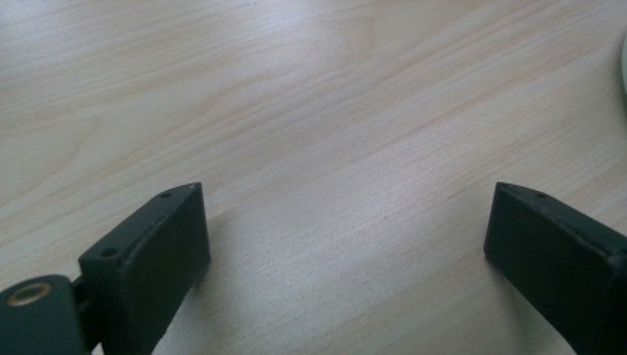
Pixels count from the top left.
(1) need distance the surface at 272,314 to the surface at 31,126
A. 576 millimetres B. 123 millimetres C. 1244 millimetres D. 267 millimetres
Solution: B.
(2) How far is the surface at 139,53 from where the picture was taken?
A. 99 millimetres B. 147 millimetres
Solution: B.
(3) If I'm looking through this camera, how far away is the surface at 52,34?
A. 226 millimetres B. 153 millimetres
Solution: B.
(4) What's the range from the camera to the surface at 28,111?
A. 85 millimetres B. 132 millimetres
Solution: B.
